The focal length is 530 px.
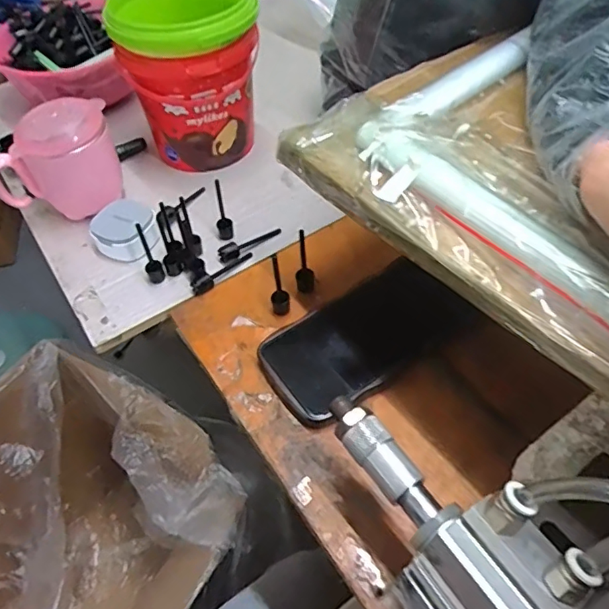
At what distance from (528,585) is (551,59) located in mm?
281

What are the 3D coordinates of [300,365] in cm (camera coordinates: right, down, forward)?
(-0.3, 4.4, 38.1)

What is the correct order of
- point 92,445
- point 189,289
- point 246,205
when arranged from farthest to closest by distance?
point 92,445 > point 246,205 > point 189,289

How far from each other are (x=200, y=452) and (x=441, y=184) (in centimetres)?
47.8

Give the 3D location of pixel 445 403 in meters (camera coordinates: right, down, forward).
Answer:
(0.097, 0.068, 0.373)

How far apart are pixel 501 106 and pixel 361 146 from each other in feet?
0.35

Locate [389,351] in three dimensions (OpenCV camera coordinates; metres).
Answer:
(0.061, 0.034, 0.388)

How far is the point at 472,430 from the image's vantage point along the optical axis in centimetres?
36.2

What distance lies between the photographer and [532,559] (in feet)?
0.75

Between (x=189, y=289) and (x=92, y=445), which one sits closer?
(x=189, y=289)

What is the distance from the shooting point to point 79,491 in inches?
36.15

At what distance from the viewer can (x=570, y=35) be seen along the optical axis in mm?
310

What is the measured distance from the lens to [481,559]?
0.22m

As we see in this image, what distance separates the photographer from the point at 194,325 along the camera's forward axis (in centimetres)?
42.1

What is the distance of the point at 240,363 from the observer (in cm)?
39.9

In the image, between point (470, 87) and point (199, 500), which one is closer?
point (470, 87)

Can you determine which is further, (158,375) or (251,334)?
(158,375)

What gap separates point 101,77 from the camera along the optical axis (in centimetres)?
58.4

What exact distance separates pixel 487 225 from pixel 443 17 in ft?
0.76

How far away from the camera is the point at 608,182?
233mm

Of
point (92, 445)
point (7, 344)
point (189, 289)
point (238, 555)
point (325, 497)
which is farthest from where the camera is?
point (7, 344)

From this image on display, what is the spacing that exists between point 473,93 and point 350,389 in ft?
0.70

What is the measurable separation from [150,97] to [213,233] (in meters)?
0.14
